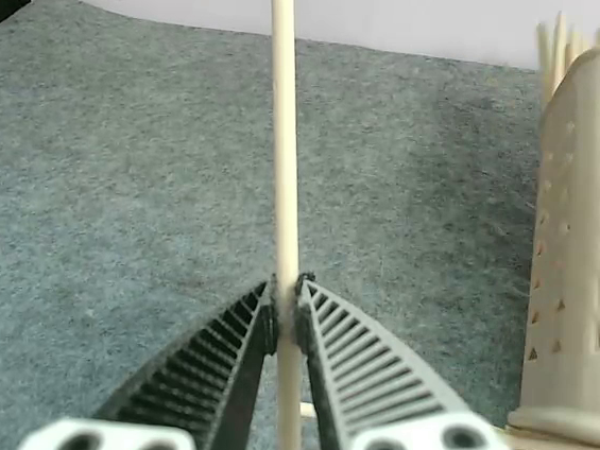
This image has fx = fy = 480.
How much distance separates the camera from the surface at (379, 6)?
=> 17.1in.
Tell me the distance from the viewpoint to the surface at (133, 22).
=> 19.7in.
depth of the surface at (81, 73) relative to the surface at (407, 257), how much more
=> 5.8in.
Tell me how far into the scene the surface at (235, 407) sits, measured from the camera.
=> 3.7in.
How far back from the lens is the surface at (359, 289)?
=> 10.6in.
Depth reading at the surface at (159, 85)?
=> 16.4in.
Quick check: how far is the surface at (407, 257) from the surface at (379, 6)?
=> 10.4in.
